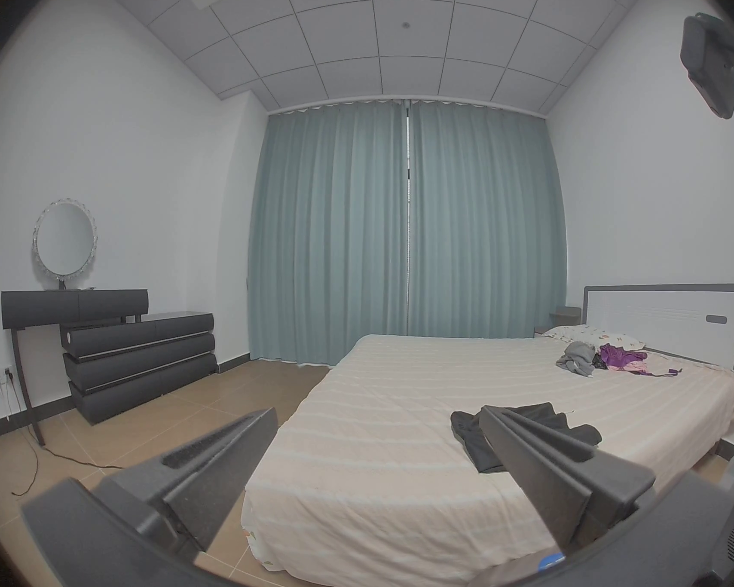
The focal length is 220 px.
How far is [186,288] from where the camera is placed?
5.901 ft

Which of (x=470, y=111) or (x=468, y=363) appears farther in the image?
(x=470, y=111)

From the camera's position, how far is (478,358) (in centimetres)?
104.8

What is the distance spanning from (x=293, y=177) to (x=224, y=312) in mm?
1519

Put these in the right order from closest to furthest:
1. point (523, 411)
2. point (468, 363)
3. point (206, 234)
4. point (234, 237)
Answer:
point (523, 411) < point (468, 363) < point (206, 234) < point (234, 237)

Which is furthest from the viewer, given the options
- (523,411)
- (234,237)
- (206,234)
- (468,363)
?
(234,237)

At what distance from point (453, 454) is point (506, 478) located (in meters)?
0.115

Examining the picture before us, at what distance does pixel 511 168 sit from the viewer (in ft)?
6.033

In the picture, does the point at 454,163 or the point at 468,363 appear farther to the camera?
the point at 454,163

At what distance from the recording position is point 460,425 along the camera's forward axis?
0.452 m

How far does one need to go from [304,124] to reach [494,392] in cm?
295.9

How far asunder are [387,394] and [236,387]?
4.653 ft

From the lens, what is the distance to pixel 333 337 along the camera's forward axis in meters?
2.063

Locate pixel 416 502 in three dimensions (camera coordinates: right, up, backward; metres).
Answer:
(0.075, -0.334, -0.263)

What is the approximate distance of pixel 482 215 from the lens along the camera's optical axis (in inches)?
73.96

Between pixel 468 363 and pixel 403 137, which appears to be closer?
pixel 468 363

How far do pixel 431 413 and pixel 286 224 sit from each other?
215.0cm

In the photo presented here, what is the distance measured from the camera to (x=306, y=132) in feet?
7.049

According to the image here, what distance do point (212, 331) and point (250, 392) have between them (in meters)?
0.742

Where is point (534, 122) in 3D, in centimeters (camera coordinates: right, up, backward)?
(191.0, 203.6, -179.2)

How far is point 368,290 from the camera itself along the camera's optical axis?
2.015m

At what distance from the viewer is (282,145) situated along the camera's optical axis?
86.03 inches

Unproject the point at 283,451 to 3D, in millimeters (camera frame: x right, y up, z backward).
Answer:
(-172, -315, -373)
